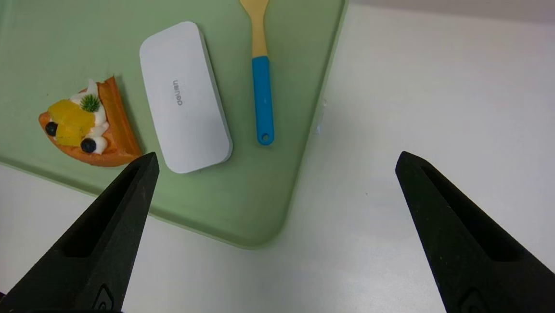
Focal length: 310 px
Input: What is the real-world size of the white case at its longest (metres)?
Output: 0.130 m
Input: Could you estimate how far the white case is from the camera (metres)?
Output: 0.266 m
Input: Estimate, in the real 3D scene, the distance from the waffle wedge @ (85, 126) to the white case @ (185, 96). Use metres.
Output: 0.091 m
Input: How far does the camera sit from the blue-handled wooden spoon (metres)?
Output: 0.267 m
